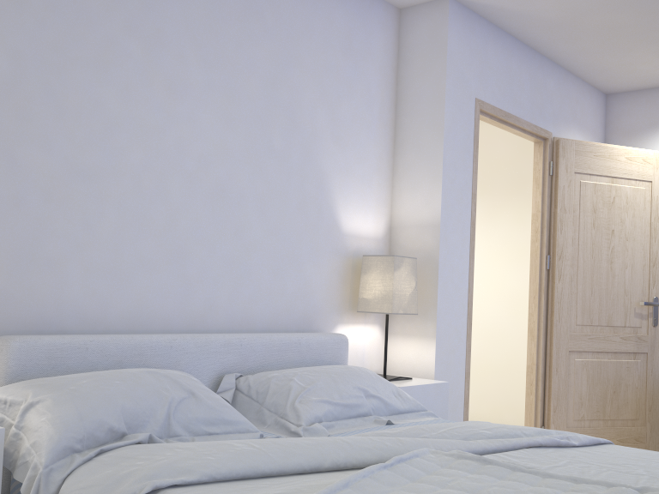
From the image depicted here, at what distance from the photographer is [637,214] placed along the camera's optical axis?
4847mm

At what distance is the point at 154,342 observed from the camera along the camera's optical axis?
260 centimetres

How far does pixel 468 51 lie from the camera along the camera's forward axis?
395 centimetres

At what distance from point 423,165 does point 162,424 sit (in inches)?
83.1

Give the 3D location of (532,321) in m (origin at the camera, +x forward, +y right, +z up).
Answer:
(4.62, 1.24, -0.45)

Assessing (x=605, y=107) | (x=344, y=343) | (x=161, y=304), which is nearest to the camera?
(x=161, y=304)

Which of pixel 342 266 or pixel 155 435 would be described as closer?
pixel 155 435

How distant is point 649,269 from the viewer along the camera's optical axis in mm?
4859

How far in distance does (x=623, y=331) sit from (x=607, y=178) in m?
0.97

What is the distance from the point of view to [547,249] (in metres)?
4.65

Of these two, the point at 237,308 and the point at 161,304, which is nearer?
the point at 161,304

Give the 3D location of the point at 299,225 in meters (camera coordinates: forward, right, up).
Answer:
(3.41, -0.13, 0.10)

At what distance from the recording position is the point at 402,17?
13.1 ft

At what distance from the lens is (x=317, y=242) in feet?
11.5

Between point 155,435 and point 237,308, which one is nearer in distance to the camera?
point 155,435

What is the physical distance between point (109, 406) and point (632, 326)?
12.2 feet

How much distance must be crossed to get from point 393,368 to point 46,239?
1954mm

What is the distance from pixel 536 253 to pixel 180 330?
255cm

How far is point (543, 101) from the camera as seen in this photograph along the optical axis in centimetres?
463

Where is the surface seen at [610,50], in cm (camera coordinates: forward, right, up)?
(448, 165, 116)

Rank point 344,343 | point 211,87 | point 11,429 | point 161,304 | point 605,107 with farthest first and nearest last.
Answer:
1. point 605,107
2. point 344,343
3. point 211,87
4. point 161,304
5. point 11,429

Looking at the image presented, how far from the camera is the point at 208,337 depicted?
9.17 feet

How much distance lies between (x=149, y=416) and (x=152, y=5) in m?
1.52
